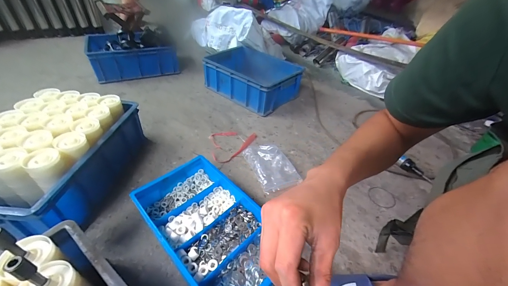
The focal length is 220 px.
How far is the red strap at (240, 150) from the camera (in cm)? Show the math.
Endpoints: (212, 142), (256, 135)
Actual size ≈ 15.8 cm
Size in pixels = √((256 − 212)² + (142 − 135)²) = 45 px
Distance from the camera = focal length × actual size / size in pixels = 220 × 15.8 / 45 = 77.2 cm
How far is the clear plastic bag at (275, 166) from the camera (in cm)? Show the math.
Endpoints: (253, 144), (279, 190)
Actual size ≈ 16.5 cm
Size in pixels = √((279 − 253)² + (190 − 144)²) = 53 px
Distance from the camera = focal length × actual size / size in pixels = 220 × 16.5 / 53 = 68.5 cm
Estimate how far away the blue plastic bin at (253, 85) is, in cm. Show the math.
Endpoints: (202, 59), (298, 93)
Actual size ≈ 48.0 cm
Size in pixels = √((298 − 202)² + (93 − 59)²) = 102 px
Distance from the camera = focal length × actual size / size in pixels = 220 × 48.0 / 102 = 103.5 cm
